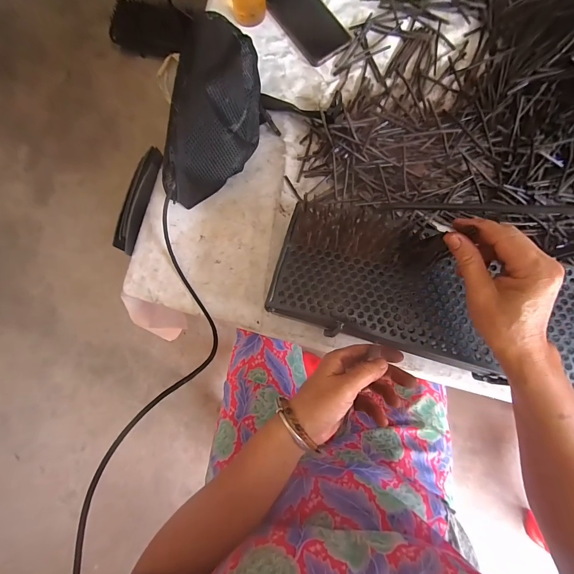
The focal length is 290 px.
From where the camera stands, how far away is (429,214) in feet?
1.416

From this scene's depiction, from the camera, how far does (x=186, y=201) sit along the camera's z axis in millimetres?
429

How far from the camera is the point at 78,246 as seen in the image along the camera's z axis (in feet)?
3.506

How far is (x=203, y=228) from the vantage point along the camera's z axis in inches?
17.45

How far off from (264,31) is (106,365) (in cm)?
105.8

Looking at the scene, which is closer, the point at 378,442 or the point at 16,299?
the point at 378,442

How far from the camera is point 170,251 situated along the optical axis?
0.420m

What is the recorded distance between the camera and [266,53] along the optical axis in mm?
488

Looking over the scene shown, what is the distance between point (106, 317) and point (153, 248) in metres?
0.812

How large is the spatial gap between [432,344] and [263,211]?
28.8 centimetres

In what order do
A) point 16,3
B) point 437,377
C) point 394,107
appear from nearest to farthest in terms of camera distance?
point 437,377
point 394,107
point 16,3

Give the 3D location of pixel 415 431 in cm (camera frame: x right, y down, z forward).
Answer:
(19.2, 21.8, 44.1)

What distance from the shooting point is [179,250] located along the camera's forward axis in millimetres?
434

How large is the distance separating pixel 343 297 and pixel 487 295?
0.136m

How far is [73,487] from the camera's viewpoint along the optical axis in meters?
0.954

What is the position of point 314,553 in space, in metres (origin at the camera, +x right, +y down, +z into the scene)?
(0.023, 0.219, 0.238)

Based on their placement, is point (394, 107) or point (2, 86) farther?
point (2, 86)

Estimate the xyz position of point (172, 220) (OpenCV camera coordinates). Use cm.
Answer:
(-17.1, -9.8, 43.7)

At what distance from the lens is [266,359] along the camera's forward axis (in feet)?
1.564

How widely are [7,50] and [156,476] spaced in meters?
1.786

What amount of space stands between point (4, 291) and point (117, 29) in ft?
3.516

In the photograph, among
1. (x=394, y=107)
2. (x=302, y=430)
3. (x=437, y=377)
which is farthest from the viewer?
(x=394, y=107)

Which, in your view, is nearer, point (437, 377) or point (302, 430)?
point (302, 430)
